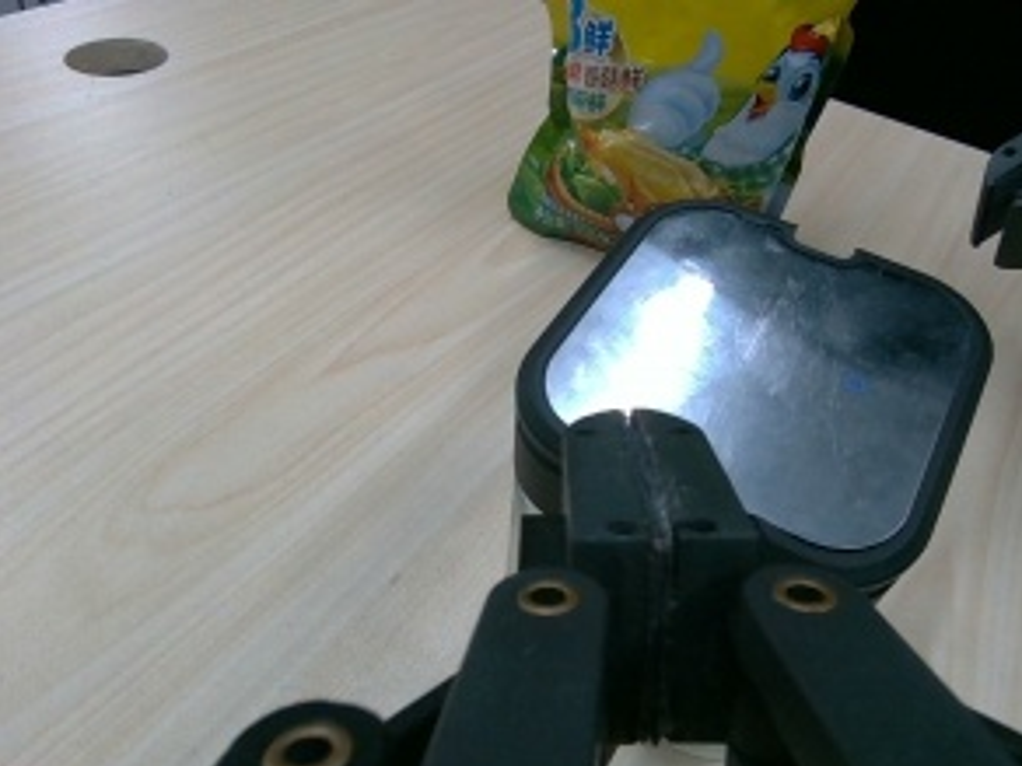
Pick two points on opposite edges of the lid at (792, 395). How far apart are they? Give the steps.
Physical size ≈ 7.2 cm
Edge pixels: (543, 335), (961, 436)
Size in pixels = √((961 - 543)² + (436 - 335)²) = 430 px
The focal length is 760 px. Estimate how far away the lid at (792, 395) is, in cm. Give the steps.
Depth = focal length × physical size / size in pixels = 760 × 7.2 / 430 = 12.7 cm
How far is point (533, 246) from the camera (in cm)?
31.9
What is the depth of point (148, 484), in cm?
21.8
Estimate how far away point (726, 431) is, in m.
0.12
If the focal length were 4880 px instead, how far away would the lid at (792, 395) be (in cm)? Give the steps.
Depth = focal length × physical size / size in pixels = 4880 × 7.2 / 430 = 81.7 cm
